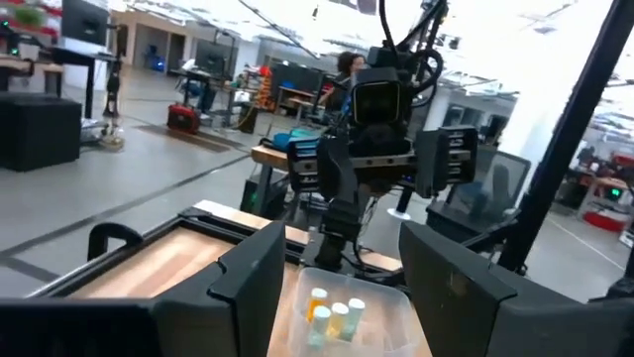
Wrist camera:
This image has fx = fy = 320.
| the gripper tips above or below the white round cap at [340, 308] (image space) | above |
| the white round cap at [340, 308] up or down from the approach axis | down |
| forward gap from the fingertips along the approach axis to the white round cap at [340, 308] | 12.4 in |
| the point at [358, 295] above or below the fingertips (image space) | below |
